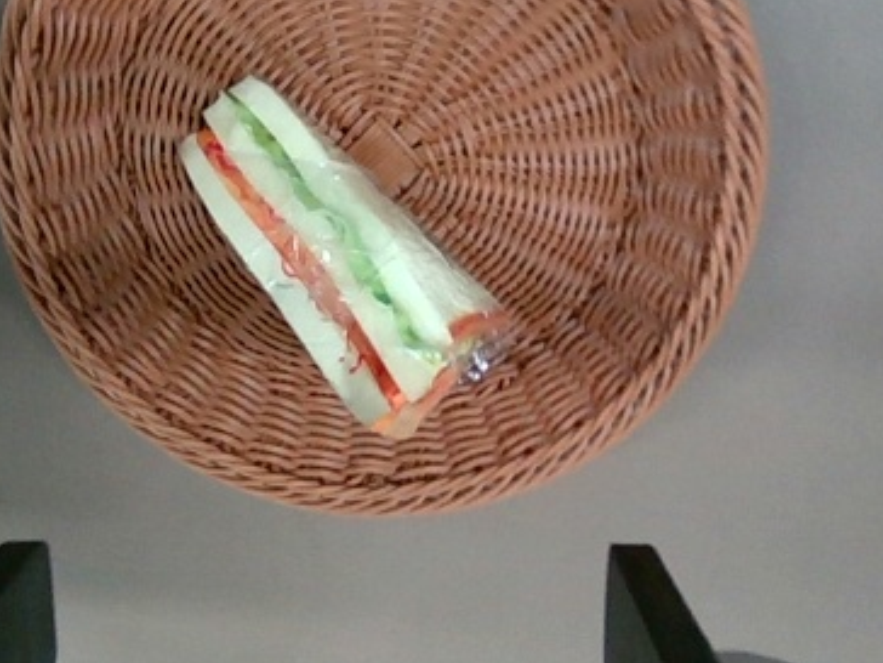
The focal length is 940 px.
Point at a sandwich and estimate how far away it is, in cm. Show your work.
Position in the image: (343, 256)
Edges: (279, 309), (389, 199)
Size in the image = √((389 − 279)² + (309 − 199)²) = 156 px
Real size ≈ 5.6 cm
Depth = focal length × real size ÷ size in the image = 940 × 5.6 ÷ 156 = 33.7 cm
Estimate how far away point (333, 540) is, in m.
0.477
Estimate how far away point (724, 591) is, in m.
0.480
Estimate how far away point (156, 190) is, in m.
0.403
